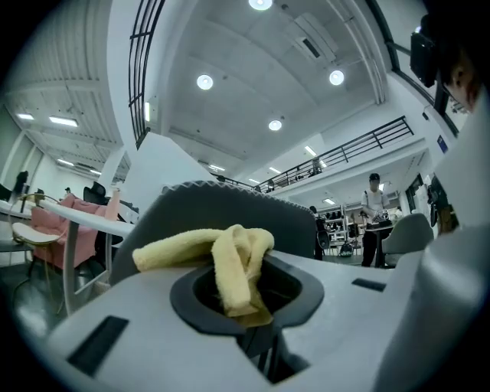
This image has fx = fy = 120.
Input: Please estimate how far the cloth seen at (x=234, y=257) lies from pixel (x=256, y=112). (in m)
Output: It comes to 6.42 meters.
Input: What's the z-distance of the cloth seen at (x=234, y=257) from the camera (m)?
Output: 0.08 meters from the camera.
Input: Estimate the distance from the camera to pixel (x=255, y=164). (in m)
Output: The camera is 8.29 meters from pixel (x=255, y=164).
